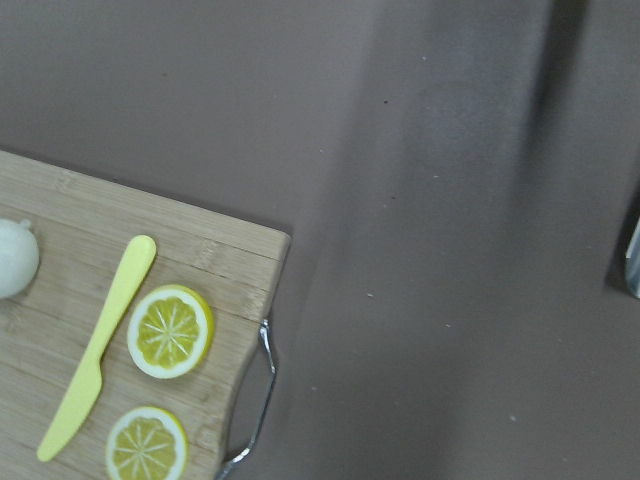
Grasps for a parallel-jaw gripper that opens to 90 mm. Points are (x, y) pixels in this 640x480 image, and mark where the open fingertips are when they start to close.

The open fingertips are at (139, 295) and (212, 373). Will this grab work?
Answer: Yes

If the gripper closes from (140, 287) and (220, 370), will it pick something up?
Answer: Yes

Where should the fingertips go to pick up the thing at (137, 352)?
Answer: [[175, 393], [176, 269]]

